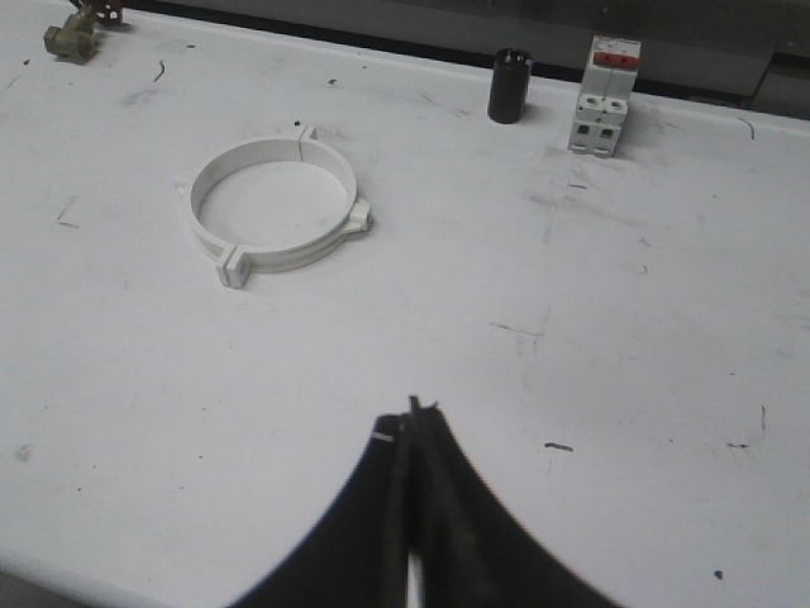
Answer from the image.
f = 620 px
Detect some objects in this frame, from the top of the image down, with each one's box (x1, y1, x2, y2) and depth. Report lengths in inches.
1. brass valve fitting: [43, 3, 96, 62], 21.9 in
2. gray circuit breaker: [568, 35, 640, 157], 18.0 in
3. black cylinder: [487, 48, 533, 124], 19.1 in
4. white plastic ring: [185, 127, 371, 289], 15.8 in

